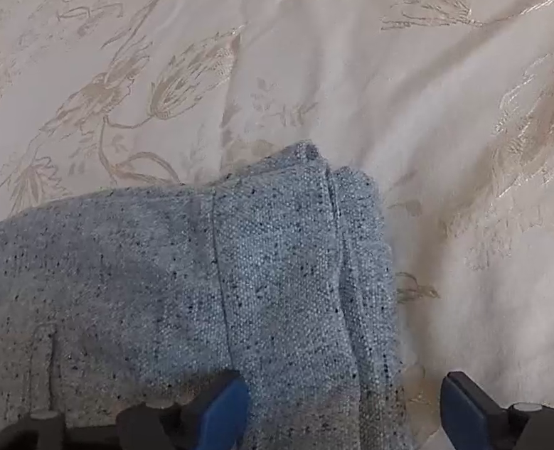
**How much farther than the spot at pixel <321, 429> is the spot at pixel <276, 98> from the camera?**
The spot at pixel <276, 98> is farther by 11.3 cm.

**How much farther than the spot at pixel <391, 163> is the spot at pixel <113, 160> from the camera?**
The spot at pixel <113, 160> is farther by 8.2 cm.

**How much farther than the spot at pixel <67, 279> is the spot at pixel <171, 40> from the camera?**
The spot at pixel <171, 40> is farther by 15.1 cm.

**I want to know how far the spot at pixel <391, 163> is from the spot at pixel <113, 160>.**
Roughly 15.7 cm in a straight line.

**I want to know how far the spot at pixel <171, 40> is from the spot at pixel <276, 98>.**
Just about 12.1 cm.

